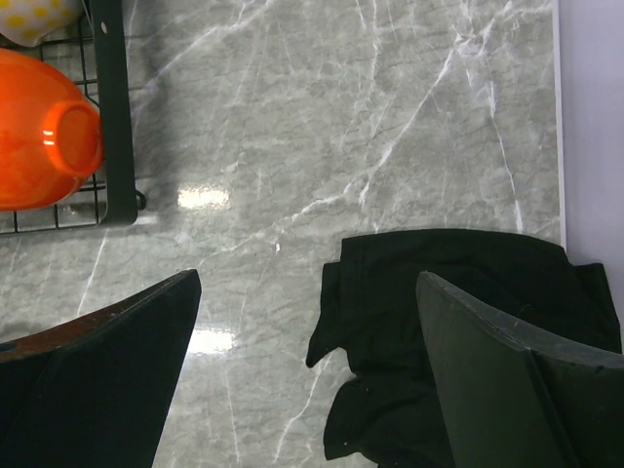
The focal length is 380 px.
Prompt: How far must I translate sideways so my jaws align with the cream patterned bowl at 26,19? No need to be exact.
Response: It's 8 inches to the left.

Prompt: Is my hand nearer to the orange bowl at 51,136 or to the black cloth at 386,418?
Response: Closer one's the orange bowl.

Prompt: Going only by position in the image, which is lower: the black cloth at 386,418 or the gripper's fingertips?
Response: The black cloth at 386,418 is lower in the image.

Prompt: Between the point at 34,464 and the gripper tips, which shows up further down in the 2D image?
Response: The point at 34,464 is further down in the 2D image.

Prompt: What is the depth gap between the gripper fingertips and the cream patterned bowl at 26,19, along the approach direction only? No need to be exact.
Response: Looks like 8 inches.

